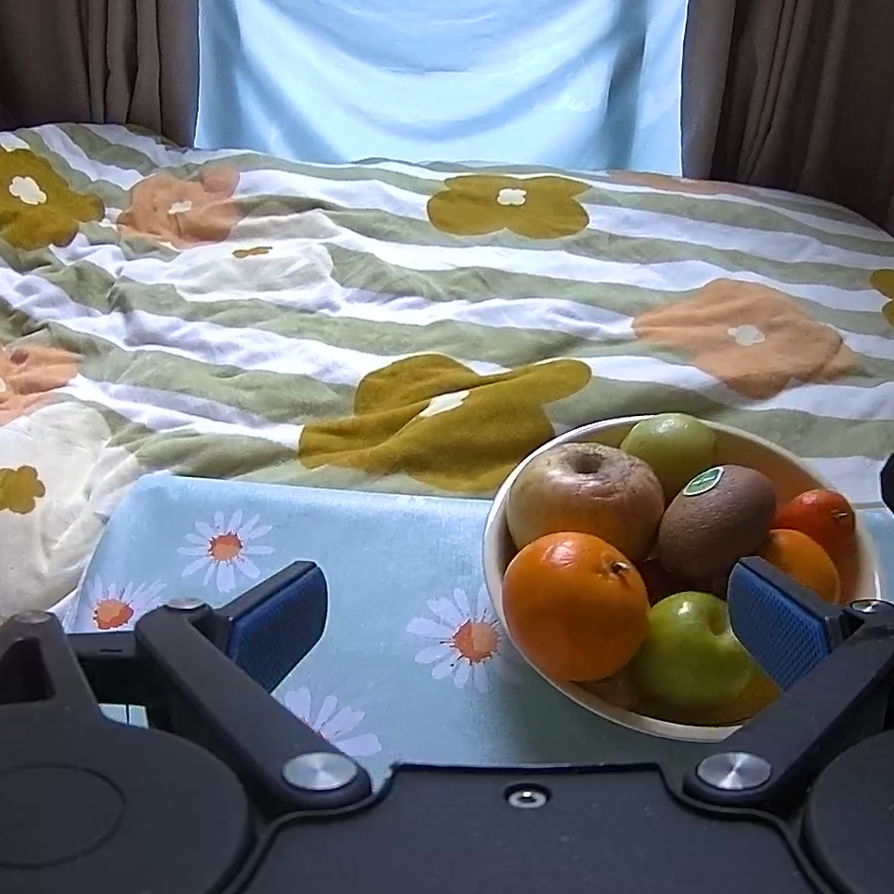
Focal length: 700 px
Q1. relative to the orange at pixel (572,597), is the bowl at pixel (791,478) left or right in the picture?
A1. right

Q2. In camera terms, the target is the bowl at pixel (791,478): what left/right, up/down and forward/back move should the green apple at pixel (692,661) make to get there?
A2. 3.3in to the right, 2.4in up, 4.5in forward

Q3. Is the orange at pixel (572,597) broader than 5in?
A3. no

